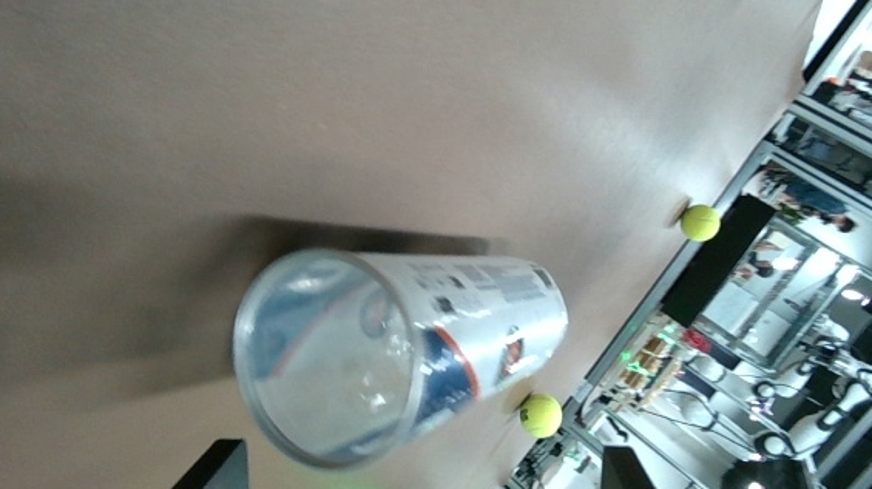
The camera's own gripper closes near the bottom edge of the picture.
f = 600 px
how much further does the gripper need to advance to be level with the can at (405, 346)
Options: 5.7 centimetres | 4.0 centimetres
5.7 centimetres
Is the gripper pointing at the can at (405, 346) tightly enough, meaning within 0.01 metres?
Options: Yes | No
No
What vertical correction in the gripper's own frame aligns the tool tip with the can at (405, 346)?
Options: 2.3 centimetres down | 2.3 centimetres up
2.3 centimetres up
